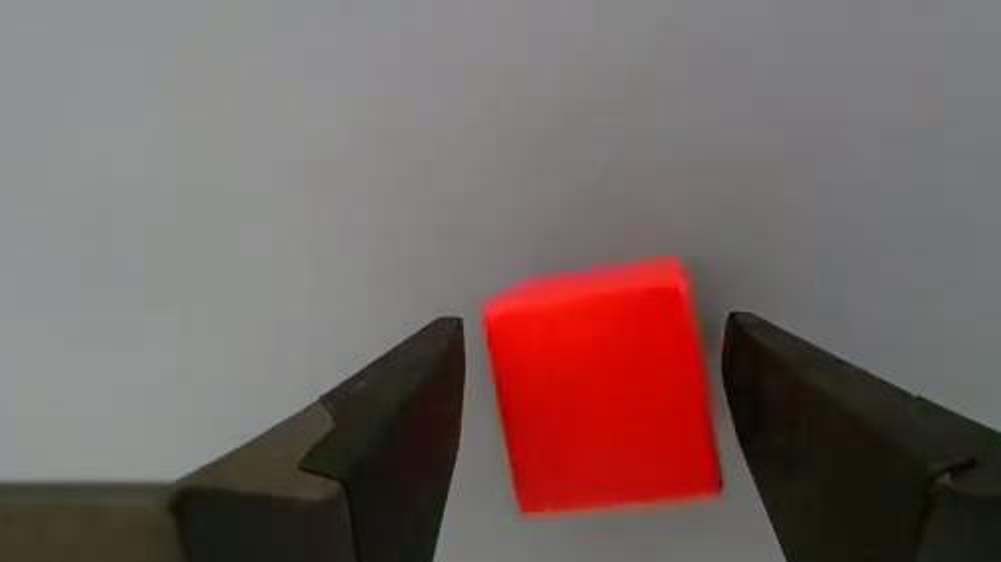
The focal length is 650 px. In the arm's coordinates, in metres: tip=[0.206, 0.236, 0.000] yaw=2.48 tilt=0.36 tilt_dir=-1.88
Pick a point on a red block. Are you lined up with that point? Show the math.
Red block: at (600, 385)
Where the gripper would land: (592, 350)
Gap right in the image ~ 0.003 m
Gap up in the image ~ 0.000 m
Image right, in the arm's axes = (cos(yaw), sin(yaw)) = (cos(2.48), sin(2.48)) = (-0.789, 0.614)
Image up, in the arm's axes = (-sin(yaw), cos(yaw)) = (-0.614, -0.789)
Move = gap right * image right + gap up * image up = 0.003 * (-0.789, 0.614) + 0.000 * (-0.614, -0.789) = (-0.002, 0.002) m
Goal = tip + move = (0.206, 0.236) + (-0.002, 0.002) = (0.204, 0.238) m
Length of the move = sqrt((-0.002)**2 + 0.002**2) = 0.003 m
Lined up (within 0.02 m)? 0.003 < 0.02, so yes
